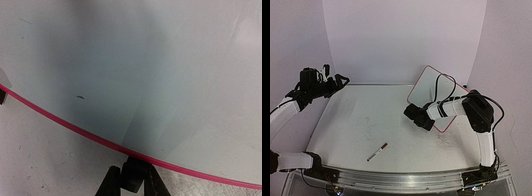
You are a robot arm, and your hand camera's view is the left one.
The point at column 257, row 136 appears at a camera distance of 0.10 metres.
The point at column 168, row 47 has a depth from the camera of 0.11 metres.
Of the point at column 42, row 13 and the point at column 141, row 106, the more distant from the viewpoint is the point at column 42, row 13.
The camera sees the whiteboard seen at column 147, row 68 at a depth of 0.12 metres.
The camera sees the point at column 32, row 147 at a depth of 0.12 metres.
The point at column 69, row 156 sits 0.11 metres from the camera.
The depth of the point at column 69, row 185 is 0.11 metres.
